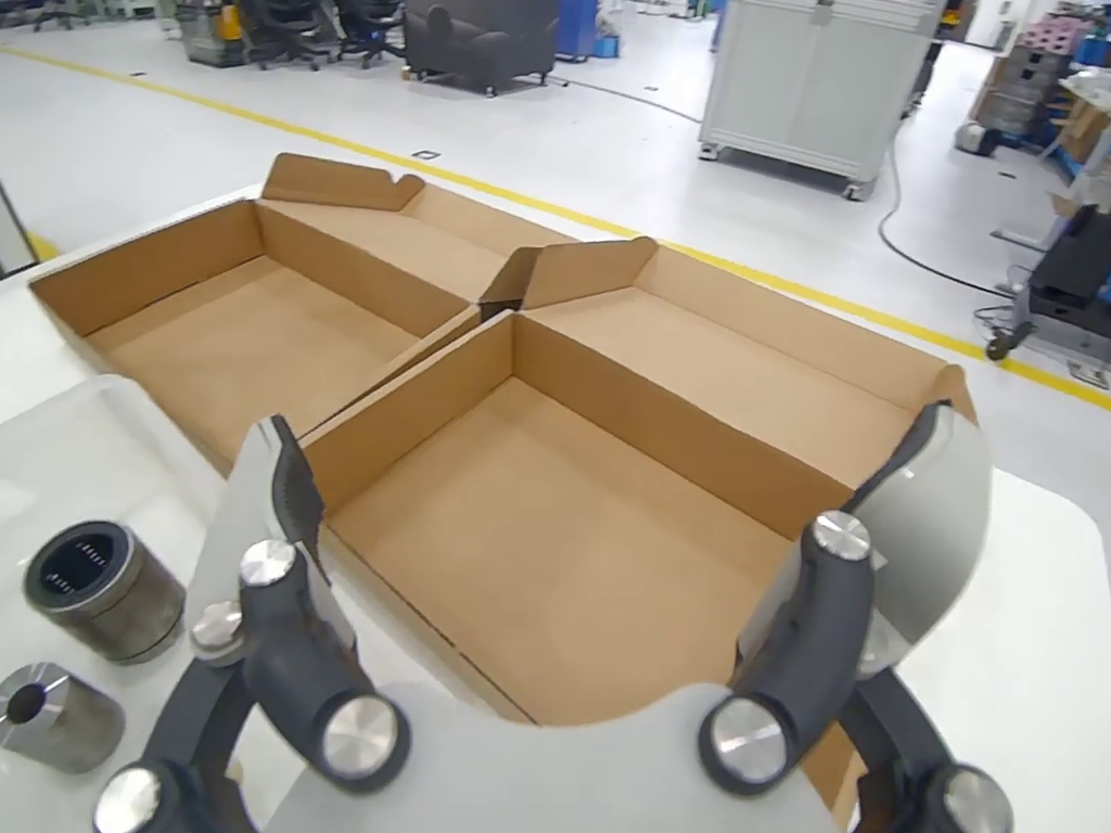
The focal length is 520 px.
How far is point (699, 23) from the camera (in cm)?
483.0
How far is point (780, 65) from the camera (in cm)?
214.6
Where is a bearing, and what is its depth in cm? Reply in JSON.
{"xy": [101, 591], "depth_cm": 23.4}
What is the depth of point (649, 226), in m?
2.05
